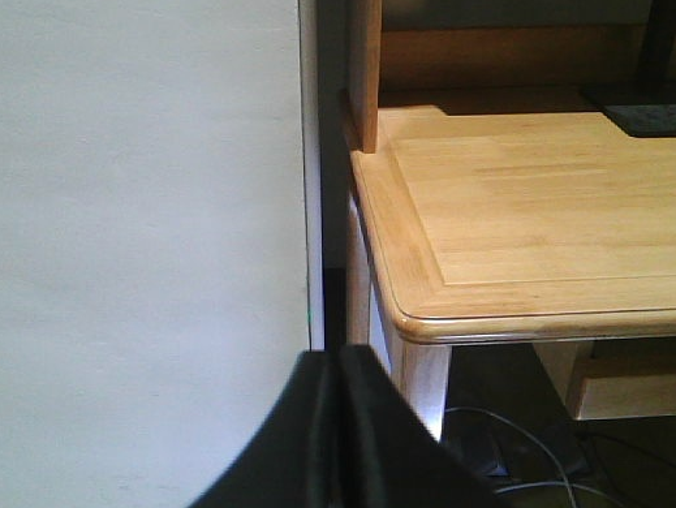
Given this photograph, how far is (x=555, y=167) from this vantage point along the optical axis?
66.5cm

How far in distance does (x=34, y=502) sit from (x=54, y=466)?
0.263 feet

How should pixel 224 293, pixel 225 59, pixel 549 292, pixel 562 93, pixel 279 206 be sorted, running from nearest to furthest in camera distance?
pixel 549 292, pixel 225 59, pixel 279 206, pixel 224 293, pixel 562 93

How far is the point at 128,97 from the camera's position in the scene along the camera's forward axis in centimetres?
64.2

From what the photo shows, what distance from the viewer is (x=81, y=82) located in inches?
24.82

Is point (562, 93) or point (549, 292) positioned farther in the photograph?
point (562, 93)

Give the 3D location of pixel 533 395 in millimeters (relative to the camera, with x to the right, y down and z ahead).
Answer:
(431, 311, 1445)

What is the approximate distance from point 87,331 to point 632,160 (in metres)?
0.650

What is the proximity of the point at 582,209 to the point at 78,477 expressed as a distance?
0.761 metres

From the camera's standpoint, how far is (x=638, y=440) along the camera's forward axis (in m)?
1.336

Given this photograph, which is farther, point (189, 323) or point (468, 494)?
point (189, 323)

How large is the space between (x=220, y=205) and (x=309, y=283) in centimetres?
14.8

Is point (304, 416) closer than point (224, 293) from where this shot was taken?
Yes

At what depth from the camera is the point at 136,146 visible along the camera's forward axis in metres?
0.671

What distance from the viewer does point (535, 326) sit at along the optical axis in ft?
1.498

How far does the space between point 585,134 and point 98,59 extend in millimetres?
530

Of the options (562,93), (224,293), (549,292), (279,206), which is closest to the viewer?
(549,292)

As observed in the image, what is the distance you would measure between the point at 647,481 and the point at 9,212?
118.9 centimetres

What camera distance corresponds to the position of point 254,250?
75.0 cm

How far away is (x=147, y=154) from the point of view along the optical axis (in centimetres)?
67.6

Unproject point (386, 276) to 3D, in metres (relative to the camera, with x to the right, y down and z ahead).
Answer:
(0.038, 0.018, 0.505)

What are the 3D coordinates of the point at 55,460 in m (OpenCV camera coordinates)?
(-0.388, 0.283, 0.900)

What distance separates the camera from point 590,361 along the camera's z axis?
1.671ft
